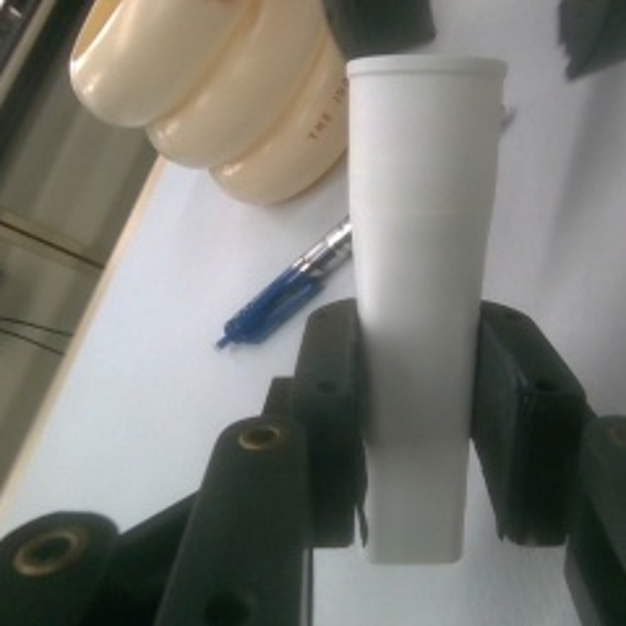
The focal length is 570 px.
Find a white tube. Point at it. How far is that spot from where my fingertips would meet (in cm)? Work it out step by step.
Where the fingertips would meet: at (412, 345), depth ≈ 11.2 cm
White tube: at (423, 97), depth ≈ 7.8 cm
Ahead = object depth - fingertip depth = 7.8 - 11.2 = -3.4 cm
Right of the fingertips ≈ -0.2 cm
Down from the fingertips ≈ -3.6 cm
Straight-line distance = sqrt(ahead^2 + right^2 + down^2) = sqrt((-3.4)^2 + (-0.2)^2 + (-3.6)^2) = 5.0 cm
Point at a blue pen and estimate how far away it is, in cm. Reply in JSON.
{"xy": [277, 303], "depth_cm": 22.1}
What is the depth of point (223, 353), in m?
0.249
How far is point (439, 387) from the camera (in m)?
0.089
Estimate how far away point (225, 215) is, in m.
0.303
